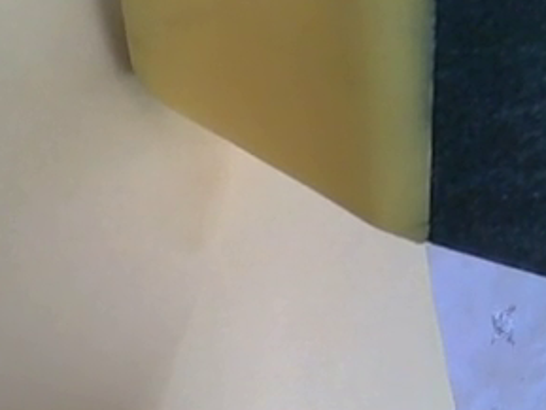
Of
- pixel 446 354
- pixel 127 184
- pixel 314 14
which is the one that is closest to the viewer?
pixel 314 14

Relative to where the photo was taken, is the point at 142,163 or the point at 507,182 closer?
the point at 507,182

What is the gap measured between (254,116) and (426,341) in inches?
2.96

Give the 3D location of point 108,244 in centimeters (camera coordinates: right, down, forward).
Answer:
(-2.0, 0.5, 8.8)

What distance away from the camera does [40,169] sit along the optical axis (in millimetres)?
82

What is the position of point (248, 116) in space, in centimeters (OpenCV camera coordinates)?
(-0.3, -0.9, 7.4)

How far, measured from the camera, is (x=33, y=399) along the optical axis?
0.081 meters

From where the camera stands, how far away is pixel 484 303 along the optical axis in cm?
14.8

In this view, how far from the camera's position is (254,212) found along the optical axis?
0.344 ft

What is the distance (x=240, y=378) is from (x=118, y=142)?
0.125 feet

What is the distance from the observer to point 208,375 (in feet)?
0.328

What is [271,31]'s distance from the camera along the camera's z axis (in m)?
0.069

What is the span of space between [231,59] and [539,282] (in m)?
0.110

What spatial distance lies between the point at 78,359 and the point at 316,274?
0.137 feet

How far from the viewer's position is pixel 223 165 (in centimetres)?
10.1

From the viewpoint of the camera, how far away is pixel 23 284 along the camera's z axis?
8.1 centimetres

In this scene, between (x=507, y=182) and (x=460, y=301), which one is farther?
(x=460, y=301)

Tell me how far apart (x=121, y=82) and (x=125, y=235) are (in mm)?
18

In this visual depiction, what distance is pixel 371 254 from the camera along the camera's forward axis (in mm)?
123

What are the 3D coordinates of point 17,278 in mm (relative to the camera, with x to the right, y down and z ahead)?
(-28, 8, 80)

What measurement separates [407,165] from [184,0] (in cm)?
2.8

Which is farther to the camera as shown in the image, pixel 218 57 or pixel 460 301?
pixel 460 301

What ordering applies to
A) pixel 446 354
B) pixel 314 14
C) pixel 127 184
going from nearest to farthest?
pixel 314 14 → pixel 127 184 → pixel 446 354
